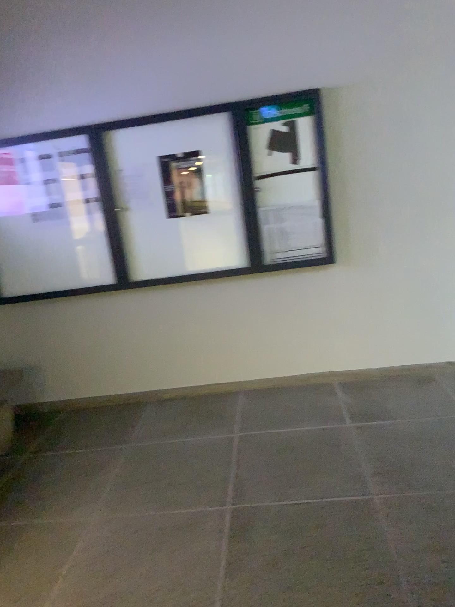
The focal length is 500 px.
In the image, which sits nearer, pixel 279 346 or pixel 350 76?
pixel 350 76

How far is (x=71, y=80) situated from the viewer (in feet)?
10.9

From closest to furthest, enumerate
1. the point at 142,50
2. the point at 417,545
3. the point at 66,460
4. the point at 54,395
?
1. the point at 417,545
2. the point at 66,460
3. the point at 142,50
4. the point at 54,395

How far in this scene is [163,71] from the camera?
327cm

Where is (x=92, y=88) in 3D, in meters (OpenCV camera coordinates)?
(-0.88, -1.38, 3.32)

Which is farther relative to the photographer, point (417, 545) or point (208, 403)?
point (208, 403)

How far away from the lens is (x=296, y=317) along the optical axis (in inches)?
141

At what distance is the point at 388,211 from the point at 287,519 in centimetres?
209

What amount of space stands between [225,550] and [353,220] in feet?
7.26

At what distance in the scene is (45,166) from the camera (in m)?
3.46

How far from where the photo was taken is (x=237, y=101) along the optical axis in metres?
3.28

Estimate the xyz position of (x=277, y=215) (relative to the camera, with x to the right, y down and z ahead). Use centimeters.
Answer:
(35, -55, 341)

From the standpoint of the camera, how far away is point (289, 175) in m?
3.35

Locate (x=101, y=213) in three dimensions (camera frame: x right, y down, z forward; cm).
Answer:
(-86, -58, 349)

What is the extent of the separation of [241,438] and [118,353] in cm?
124

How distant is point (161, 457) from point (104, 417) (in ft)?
2.72

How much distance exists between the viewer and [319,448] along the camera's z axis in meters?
2.77

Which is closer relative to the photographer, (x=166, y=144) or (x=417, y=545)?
(x=417, y=545)

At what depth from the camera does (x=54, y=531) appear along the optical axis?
7.77ft

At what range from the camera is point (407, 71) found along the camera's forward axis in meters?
3.16

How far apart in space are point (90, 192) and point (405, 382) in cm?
251

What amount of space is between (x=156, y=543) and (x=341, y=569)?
2.61ft

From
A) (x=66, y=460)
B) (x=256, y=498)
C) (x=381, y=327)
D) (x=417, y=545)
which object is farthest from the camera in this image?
(x=381, y=327)
